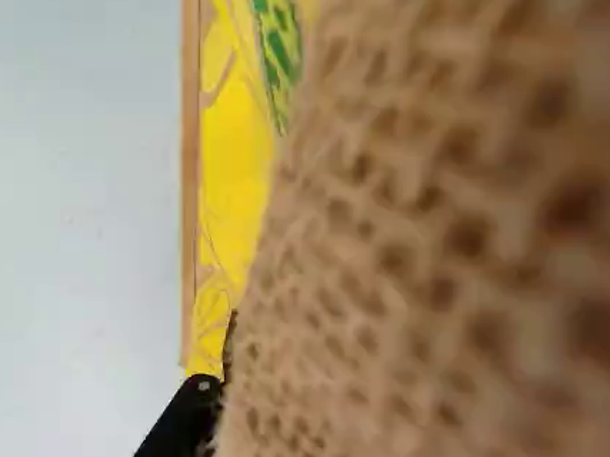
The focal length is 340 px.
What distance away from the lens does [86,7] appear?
1.520ft

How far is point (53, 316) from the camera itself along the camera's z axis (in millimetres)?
574

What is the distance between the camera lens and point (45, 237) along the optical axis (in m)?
0.54

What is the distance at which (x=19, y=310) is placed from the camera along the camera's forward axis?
57.1 cm

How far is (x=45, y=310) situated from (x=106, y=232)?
0.20 m

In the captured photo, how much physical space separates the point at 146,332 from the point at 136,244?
0.534 ft

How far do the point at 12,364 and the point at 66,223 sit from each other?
0.33 m

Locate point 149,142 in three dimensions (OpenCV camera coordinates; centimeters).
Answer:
(-23.8, -13.2, 50.8)

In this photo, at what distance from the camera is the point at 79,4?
0.46 metres

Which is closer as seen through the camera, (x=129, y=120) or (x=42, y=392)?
(x=129, y=120)

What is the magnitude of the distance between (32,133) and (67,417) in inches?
21.38

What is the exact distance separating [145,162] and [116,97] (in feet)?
0.33

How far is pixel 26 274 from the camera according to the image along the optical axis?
555 millimetres

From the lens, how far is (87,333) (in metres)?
0.58

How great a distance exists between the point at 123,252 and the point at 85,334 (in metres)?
0.19

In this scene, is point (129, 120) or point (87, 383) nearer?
point (129, 120)

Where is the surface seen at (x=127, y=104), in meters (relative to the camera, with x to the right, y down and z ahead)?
(-0.264, -0.184, 0.495)

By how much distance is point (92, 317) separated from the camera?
57.5 cm

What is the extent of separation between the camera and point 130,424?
63.1cm

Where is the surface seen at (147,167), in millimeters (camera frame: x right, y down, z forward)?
(-245, -95, 517)

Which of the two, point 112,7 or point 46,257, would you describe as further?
point 46,257
